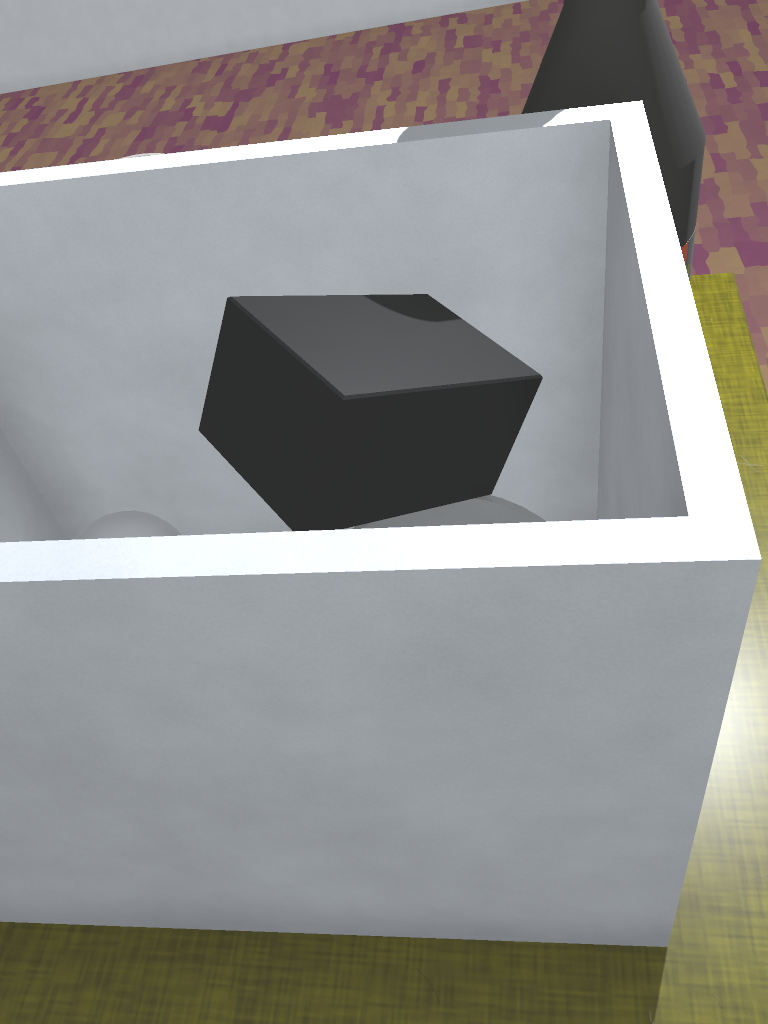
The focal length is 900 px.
The box @ (361, 405) lies at a distance from the spot at (602, 544) of about 0.092 metres.
The box @ (361, 405) sits 0.244 metres from the camera.
Straight-line distance, the spot at (186, 103) to the spot at (219, 971): 3.313 metres.
Taking depth into account, the spot at (555, 128) and the spot at (74, 62) are 3.737 metres apart.
